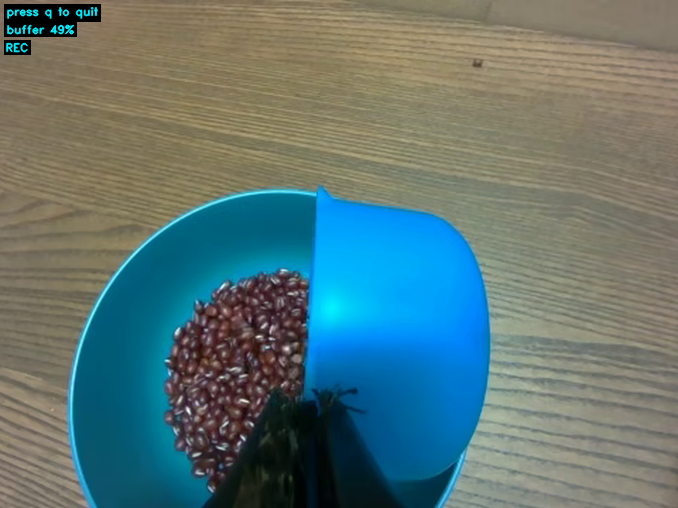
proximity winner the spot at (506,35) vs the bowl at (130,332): the bowl at (130,332)
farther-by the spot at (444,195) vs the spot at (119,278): 13.0cm
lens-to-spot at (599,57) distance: 37.7cm
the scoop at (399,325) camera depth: 10.5cm
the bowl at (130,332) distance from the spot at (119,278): 3.1cm
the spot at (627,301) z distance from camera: 30.1cm
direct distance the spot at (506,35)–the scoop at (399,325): 36.7cm
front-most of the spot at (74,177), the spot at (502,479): the spot at (502,479)
